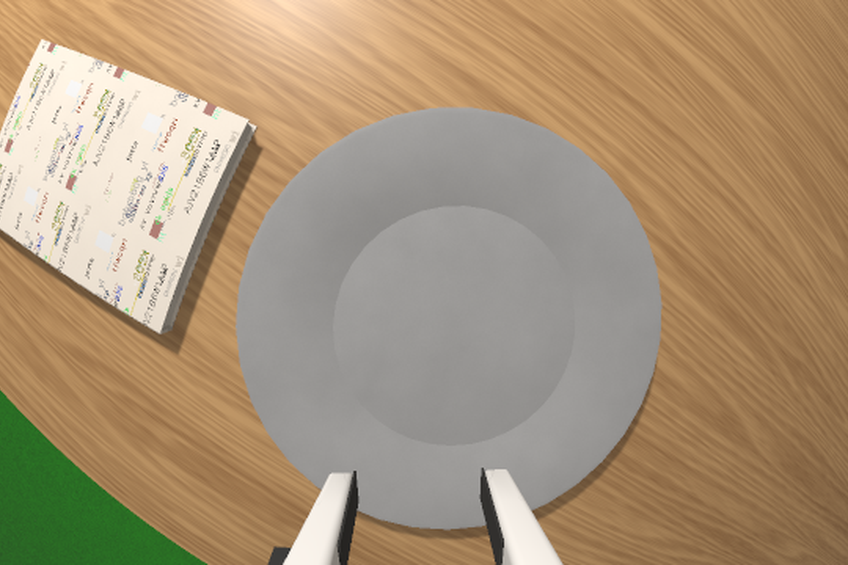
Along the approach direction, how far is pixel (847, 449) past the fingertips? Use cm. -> 12.7
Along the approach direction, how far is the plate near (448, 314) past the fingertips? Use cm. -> 11.5
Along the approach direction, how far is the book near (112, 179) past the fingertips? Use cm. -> 10.1
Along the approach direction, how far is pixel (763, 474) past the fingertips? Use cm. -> 12.2
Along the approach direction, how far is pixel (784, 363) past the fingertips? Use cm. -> 12.7
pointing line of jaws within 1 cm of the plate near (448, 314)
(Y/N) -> N
